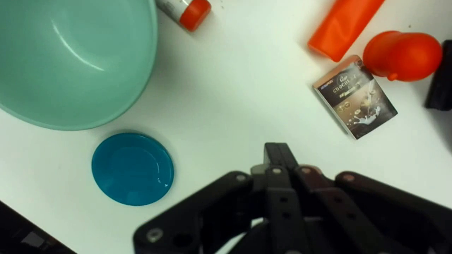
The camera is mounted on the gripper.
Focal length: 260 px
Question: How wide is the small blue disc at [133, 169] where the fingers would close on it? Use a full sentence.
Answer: The small blue disc at [133, 169] measures 10.1 centimetres across.

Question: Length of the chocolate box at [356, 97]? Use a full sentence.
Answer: Physically, the chocolate box at [356, 97] is about 7.8 centimetres in length.

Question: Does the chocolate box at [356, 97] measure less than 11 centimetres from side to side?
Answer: Yes

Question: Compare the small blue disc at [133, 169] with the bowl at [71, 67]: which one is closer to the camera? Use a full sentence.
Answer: Between the bowl at [71, 67] and the small blue disc at [133, 169], the nearer to the camera turns out to be the bowl.

